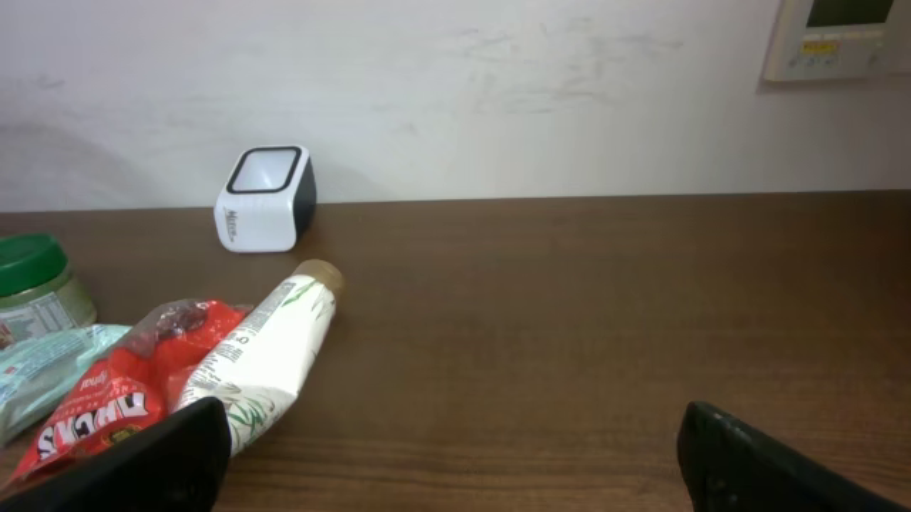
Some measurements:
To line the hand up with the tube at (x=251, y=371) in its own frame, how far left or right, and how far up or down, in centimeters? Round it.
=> Move the gripper 13 cm to the left and 12 cm down.
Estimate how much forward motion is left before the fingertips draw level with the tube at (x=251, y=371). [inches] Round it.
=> Roughly 6 in ahead of the tips.
